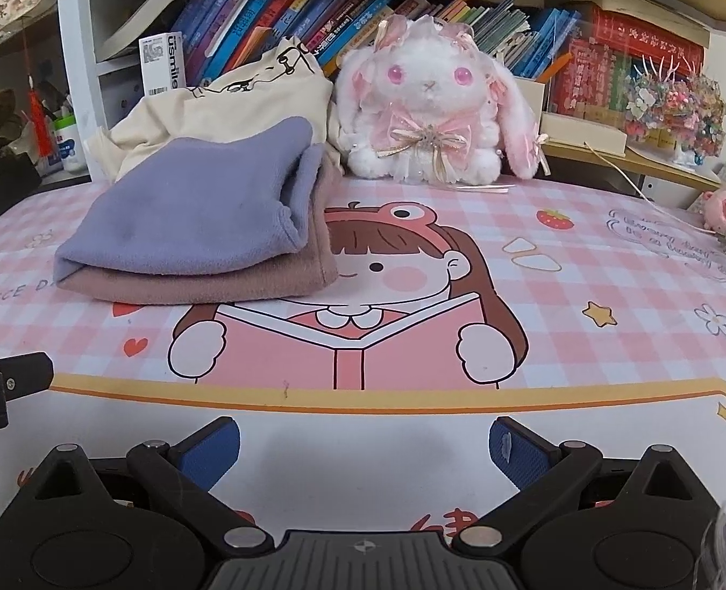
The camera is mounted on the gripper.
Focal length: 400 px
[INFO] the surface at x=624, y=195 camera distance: 41.8 cm
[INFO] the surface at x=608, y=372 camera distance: 19.6 cm
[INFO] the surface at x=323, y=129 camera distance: 39.2 cm
